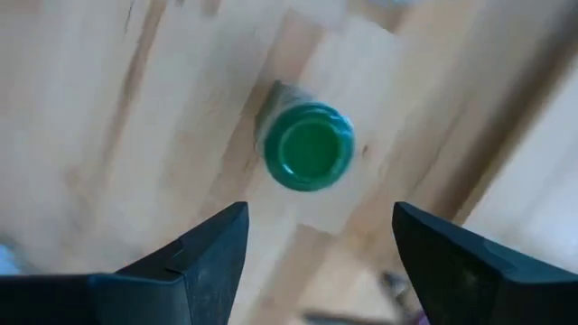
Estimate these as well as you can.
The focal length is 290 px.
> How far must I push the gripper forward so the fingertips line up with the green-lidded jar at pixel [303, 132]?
It's 1.5 inches.
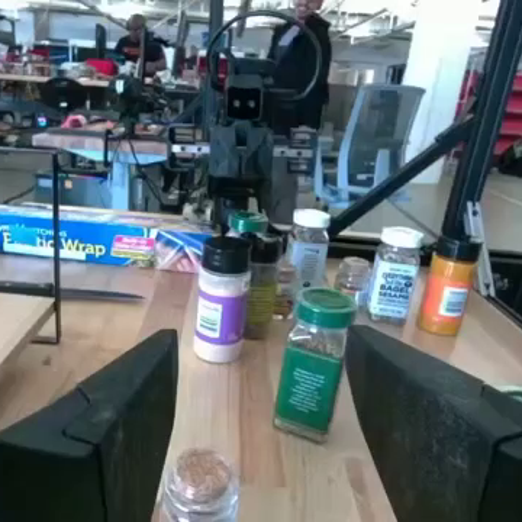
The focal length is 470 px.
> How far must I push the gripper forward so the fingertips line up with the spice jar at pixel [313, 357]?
It's 7.3 inches.
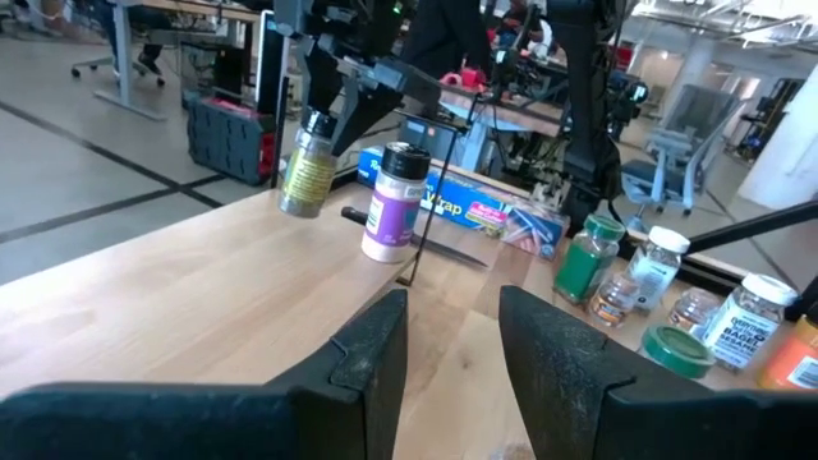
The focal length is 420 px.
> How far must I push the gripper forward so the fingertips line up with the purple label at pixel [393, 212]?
It's 10.8 inches.
